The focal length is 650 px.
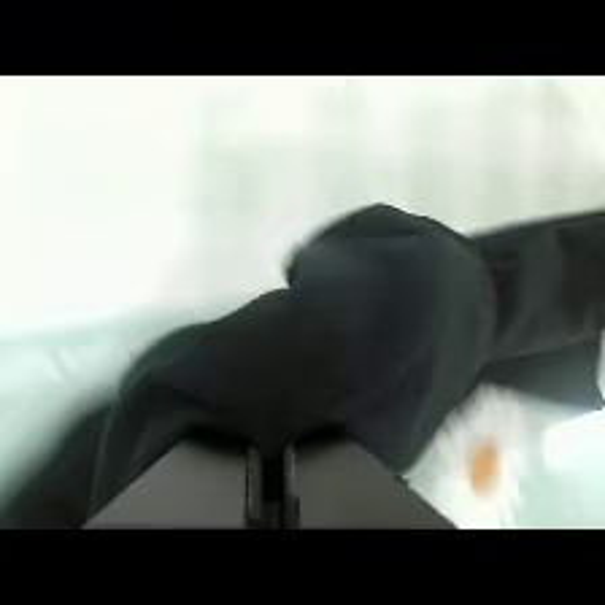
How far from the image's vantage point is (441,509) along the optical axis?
0.447m

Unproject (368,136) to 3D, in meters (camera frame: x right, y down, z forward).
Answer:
(0.051, -0.104, 0.380)

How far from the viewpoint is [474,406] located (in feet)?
1.512

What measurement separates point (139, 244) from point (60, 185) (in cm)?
4.3

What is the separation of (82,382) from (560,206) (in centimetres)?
40.1

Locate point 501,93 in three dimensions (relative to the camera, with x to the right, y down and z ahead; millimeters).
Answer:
(154, -155, 457)

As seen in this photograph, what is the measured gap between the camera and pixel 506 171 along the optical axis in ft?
1.528

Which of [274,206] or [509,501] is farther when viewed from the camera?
[509,501]

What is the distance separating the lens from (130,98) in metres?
0.291

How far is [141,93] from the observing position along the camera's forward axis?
11.57 inches

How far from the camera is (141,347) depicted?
0.301 meters

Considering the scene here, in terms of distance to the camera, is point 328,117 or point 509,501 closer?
point 328,117

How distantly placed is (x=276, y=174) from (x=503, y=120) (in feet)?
0.686

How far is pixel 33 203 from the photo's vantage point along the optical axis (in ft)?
0.879

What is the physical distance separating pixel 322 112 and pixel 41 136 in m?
0.156

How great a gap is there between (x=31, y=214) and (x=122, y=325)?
6.2cm

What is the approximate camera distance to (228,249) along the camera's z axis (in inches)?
12.85

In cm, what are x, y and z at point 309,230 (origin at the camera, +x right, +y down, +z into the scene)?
(1.5, -4.5, 35.8)

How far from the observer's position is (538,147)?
19.25 inches

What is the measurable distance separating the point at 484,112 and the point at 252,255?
0.219 m

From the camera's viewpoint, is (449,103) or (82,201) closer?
(82,201)
